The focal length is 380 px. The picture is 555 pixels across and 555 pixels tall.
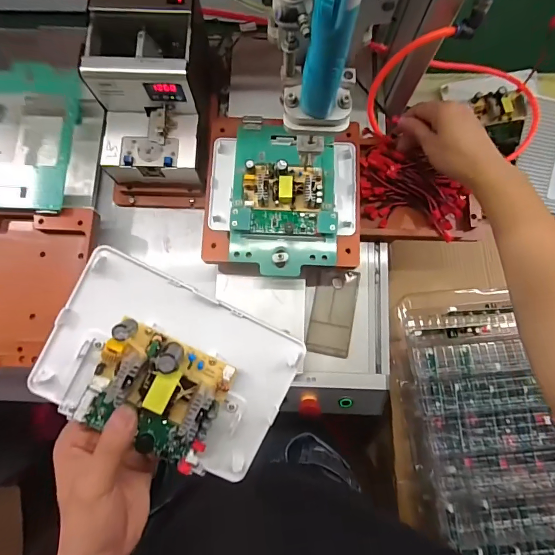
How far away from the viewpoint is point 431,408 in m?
0.50

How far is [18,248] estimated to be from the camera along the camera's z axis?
0.50 metres

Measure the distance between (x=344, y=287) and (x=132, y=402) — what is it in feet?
1.06

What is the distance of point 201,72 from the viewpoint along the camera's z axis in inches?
19.60

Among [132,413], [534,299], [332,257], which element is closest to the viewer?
[132,413]

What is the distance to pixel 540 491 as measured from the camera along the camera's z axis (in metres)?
0.47

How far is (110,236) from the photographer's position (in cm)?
55.5

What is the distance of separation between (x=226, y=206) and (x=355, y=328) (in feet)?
0.78

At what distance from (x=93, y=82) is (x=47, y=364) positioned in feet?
1.07

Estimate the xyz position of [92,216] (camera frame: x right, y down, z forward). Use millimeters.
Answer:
(-240, -80, 490)

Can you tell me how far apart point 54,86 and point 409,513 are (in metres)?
0.75

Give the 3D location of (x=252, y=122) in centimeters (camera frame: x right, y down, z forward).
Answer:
(-3.3, -20.6, 49.6)

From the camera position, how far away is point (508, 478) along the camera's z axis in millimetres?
477

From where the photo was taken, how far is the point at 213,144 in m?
0.50

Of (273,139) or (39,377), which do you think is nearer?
(39,377)

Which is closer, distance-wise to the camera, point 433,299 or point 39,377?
point 39,377

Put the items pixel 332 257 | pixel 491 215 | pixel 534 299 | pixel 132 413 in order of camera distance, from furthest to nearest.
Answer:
pixel 332 257
pixel 491 215
pixel 534 299
pixel 132 413

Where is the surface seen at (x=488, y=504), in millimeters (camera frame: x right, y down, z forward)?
(256, 276, 472)

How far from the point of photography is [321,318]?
52.7 cm

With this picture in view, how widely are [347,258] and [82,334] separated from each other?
1.006ft

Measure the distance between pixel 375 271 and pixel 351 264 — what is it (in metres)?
0.08

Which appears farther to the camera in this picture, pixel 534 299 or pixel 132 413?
pixel 534 299

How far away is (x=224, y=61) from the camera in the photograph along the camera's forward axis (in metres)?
0.59
